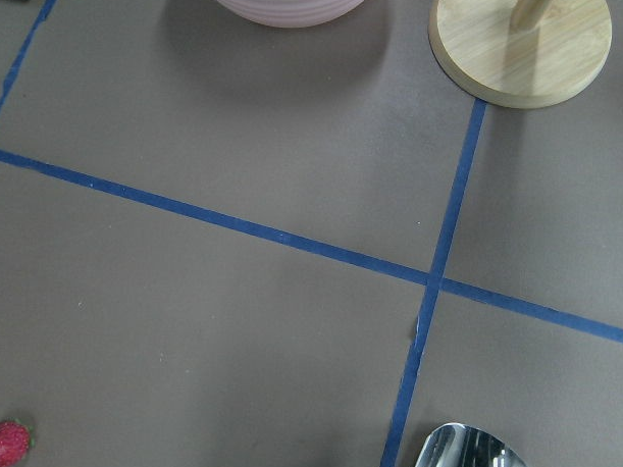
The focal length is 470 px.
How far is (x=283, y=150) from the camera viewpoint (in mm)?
390

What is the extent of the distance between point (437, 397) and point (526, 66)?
272 mm

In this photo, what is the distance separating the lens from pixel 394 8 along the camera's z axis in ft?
1.365

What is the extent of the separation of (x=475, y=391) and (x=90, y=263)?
0.310 meters

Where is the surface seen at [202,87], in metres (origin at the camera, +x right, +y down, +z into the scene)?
(-0.094, -0.126, 0.408)

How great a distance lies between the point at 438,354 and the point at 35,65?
0.422 meters

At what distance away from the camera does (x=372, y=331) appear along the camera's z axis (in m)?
0.352

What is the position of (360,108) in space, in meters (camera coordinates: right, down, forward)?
(0.041, -0.105, 0.395)

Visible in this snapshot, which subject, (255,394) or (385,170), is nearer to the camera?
(255,394)

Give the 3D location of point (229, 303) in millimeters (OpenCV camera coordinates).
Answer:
(-63, 54, 363)

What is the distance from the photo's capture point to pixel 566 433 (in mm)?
328

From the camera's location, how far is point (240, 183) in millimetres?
385

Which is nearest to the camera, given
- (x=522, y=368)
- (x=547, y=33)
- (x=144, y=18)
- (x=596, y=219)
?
(x=522, y=368)

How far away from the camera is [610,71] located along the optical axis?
391 millimetres

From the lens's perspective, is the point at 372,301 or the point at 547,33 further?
the point at 547,33

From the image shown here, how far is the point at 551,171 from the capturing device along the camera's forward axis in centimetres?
37.3

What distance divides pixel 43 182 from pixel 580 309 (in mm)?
437

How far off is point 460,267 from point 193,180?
0.224 meters

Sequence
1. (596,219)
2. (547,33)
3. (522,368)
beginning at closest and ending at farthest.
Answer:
(522,368) → (596,219) → (547,33)

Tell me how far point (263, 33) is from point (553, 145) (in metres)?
0.262

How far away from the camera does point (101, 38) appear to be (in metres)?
0.425

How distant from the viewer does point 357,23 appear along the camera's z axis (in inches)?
16.31

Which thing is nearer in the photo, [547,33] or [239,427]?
[239,427]
